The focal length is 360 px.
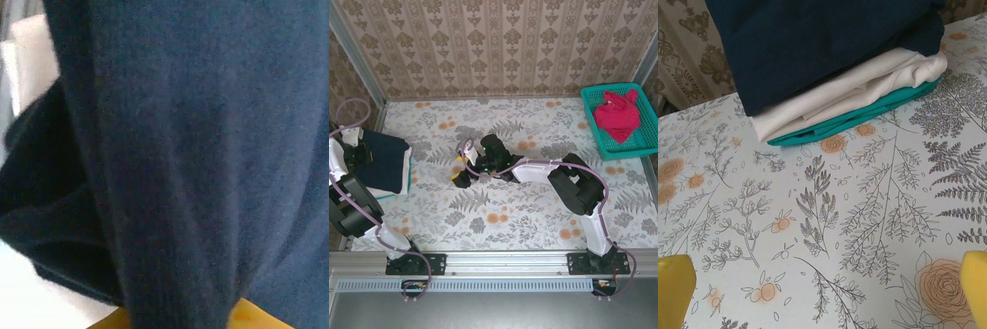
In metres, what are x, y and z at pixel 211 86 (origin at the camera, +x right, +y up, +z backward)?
(0.011, 0.018, -0.083)

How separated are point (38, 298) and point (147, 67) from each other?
0.736 ft

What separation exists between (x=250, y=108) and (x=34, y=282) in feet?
0.699

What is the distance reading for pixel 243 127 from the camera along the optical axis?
94mm

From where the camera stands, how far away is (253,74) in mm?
96

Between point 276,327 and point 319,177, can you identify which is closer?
point 276,327

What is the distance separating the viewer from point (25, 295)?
249mm

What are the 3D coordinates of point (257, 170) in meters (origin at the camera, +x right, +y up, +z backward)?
(0.026, -0.002, -0.100)

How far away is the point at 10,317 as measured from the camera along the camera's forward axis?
0.820ft

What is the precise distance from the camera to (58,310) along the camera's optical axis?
0.247 m

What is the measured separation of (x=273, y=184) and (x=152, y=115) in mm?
50

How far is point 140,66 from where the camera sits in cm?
7.2

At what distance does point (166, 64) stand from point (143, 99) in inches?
0.40

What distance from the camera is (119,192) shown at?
0.067 m

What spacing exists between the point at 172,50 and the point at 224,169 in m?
0.028

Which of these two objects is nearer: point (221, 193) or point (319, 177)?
point (221, 193)

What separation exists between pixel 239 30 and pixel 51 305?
226mm

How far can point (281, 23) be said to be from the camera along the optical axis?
0.343 ft

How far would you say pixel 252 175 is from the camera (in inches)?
3.85

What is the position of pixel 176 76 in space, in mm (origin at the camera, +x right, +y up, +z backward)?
(3, 18, -77)
